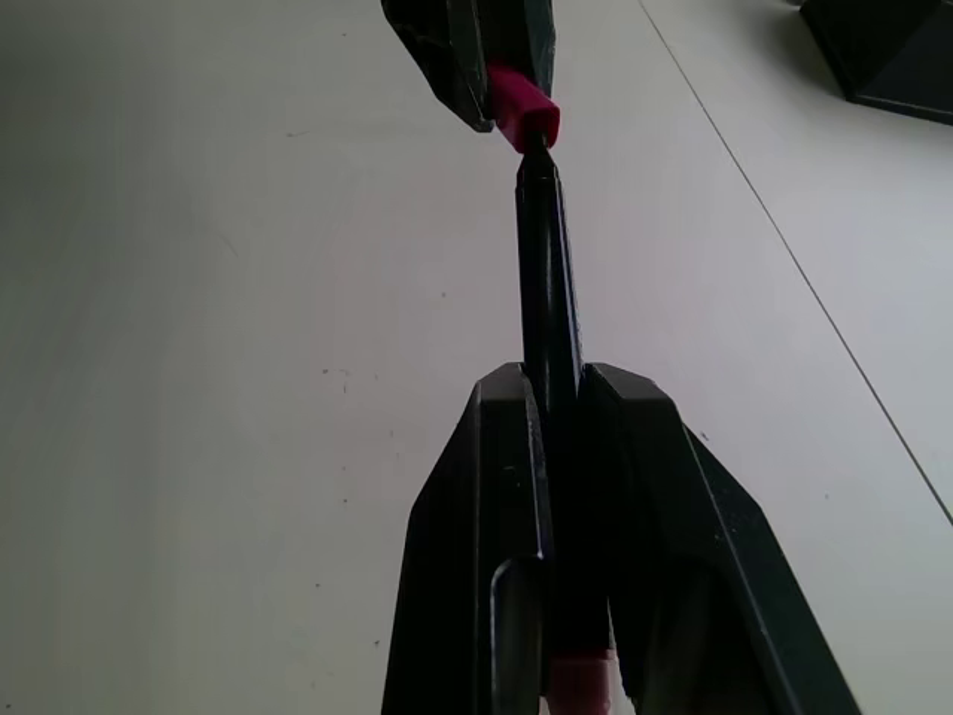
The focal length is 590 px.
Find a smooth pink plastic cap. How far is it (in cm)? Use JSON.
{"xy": [524, 110], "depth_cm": 11.1}
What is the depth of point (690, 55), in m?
0.422
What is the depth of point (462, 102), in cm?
12.5
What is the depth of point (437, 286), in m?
0.247
